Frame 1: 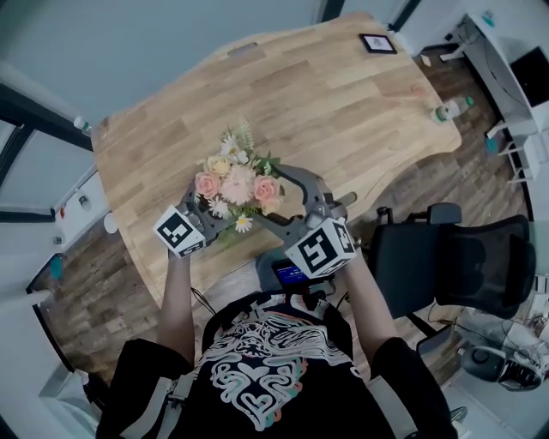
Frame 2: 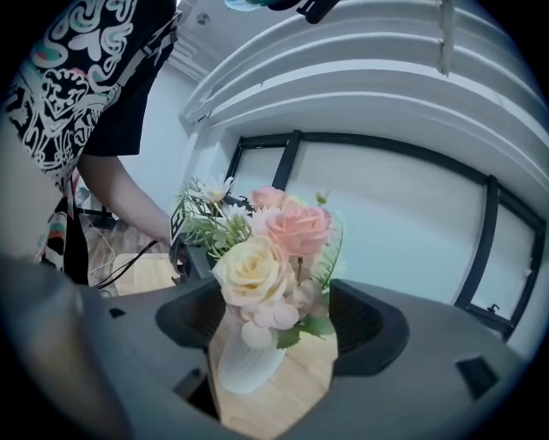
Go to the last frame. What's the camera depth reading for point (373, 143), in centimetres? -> 75.4 cm
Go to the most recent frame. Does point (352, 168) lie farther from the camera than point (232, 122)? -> no
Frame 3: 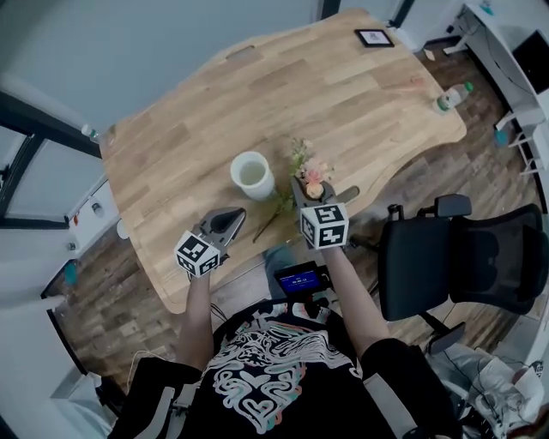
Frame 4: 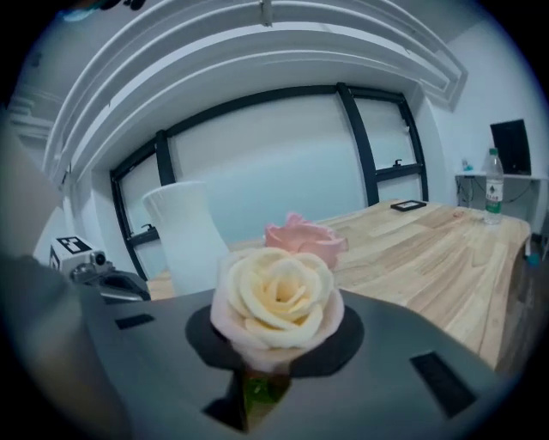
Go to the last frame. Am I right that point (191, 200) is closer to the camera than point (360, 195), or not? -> yes
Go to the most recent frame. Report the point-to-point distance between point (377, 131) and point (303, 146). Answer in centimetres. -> 81.8 cm
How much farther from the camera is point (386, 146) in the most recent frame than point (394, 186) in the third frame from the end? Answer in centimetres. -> 25.7 cm
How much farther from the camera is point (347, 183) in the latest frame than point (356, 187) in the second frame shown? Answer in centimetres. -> 16.9 cm
